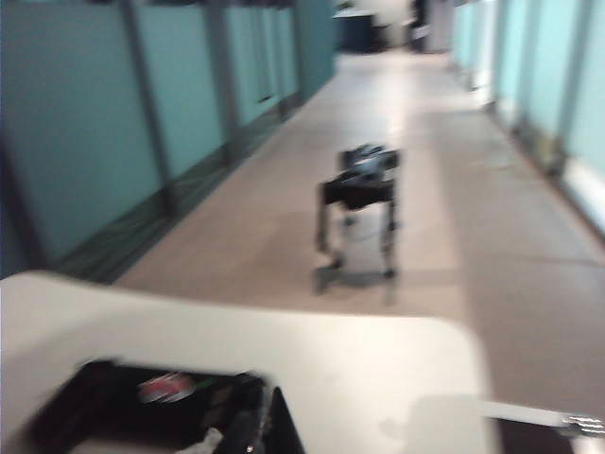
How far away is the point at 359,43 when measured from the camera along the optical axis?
759.1 centimetres

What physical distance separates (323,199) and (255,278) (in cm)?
49.5

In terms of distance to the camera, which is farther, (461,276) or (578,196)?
(578,196)

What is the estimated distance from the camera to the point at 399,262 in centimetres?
206.7

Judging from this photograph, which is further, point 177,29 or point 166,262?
point 177,29

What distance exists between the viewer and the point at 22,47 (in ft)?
4.79

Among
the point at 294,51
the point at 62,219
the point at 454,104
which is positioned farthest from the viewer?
the point at 454,104

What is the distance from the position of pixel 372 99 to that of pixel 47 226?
465.7 cm

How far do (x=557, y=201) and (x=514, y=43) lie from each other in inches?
76.00

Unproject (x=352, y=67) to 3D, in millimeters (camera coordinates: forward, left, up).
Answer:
(7258, -743, 2661)

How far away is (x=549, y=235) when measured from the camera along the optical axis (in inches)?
89.31

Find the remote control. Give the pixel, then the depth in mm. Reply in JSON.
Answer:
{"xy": [142, 408], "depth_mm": 423}

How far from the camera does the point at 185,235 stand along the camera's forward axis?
2443 mm

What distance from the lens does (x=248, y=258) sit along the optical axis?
2.16m

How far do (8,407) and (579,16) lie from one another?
3164 millimetres

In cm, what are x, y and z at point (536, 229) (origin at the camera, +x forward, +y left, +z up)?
(232.9, -123.1, -2.0)

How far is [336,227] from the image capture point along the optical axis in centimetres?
245.0

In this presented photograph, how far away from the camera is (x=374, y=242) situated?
2.26 meters
